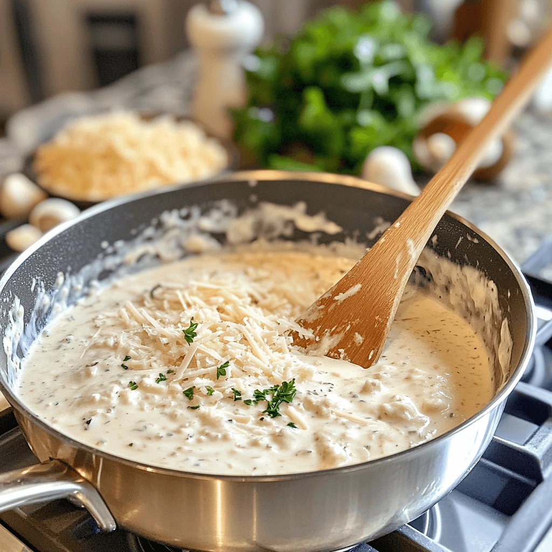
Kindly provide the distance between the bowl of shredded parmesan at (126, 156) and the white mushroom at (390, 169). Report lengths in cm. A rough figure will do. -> about 20 cm
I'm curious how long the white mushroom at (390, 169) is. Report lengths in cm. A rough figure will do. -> about 4 cm
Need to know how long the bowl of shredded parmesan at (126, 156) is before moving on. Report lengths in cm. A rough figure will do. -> about 16 cm
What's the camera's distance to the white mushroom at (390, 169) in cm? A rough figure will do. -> about 75 cm
